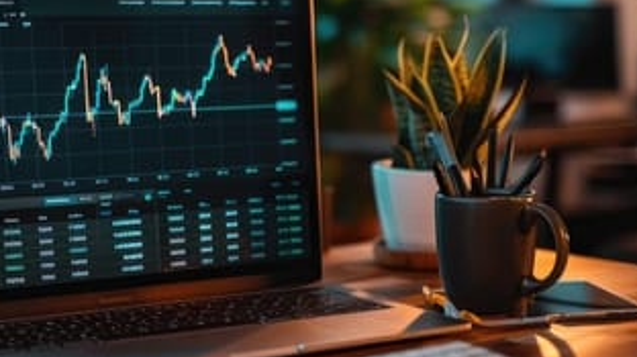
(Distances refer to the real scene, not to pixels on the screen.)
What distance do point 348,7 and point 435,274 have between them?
293 cm

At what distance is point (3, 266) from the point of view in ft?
3.79

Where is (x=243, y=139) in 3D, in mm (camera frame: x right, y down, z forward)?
(-73, -38, 1294)

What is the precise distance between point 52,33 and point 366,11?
10.4 feet

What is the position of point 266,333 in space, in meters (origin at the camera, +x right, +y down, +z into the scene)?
(-0.04, 0.13, 1.10)

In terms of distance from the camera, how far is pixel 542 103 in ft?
14.5

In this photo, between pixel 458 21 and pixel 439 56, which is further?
pixel 458 21

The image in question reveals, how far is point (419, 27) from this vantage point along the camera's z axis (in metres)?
4.45

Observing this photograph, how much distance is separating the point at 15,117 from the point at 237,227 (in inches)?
9.6

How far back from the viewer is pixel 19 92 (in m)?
1.18

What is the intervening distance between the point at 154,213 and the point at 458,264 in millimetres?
287

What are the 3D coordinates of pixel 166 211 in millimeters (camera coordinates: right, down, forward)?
(-144, 31, 1245)

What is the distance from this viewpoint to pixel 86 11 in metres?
1.22

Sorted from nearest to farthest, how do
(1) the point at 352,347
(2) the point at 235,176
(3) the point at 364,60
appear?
(1) the point at 352,347 < (2) the point at 235,176 < (3) the point at 364,60

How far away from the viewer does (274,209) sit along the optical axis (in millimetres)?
1305

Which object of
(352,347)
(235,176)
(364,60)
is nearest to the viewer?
(352,347)

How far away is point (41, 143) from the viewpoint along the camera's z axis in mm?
1189

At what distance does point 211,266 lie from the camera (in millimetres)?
1265

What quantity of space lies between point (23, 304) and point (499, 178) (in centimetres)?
48

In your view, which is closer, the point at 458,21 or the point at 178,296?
the point at 178,296

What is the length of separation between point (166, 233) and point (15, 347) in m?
0.24

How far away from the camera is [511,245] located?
1.19m
